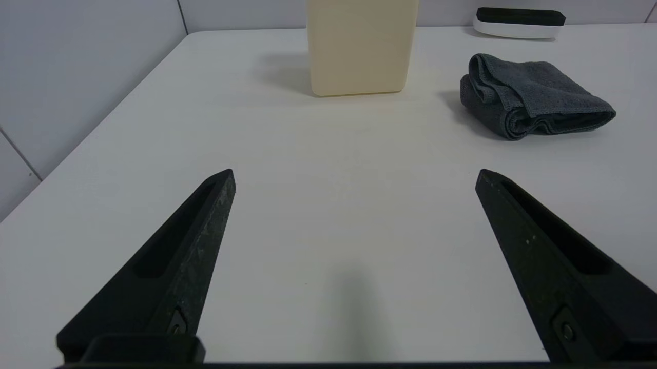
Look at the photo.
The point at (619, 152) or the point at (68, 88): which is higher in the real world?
The point at (68, 88).
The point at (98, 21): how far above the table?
3.1 inches.
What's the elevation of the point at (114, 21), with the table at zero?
2.8 inches.
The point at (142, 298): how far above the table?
4.5 inches.
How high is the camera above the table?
7.0 inches.
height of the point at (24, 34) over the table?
3.8 inches.
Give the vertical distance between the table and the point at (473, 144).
0.0 inches.
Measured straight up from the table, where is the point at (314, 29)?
3.0 inches.
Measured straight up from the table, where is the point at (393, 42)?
2.3 inches.
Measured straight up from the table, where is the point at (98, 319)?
4.6 inches.
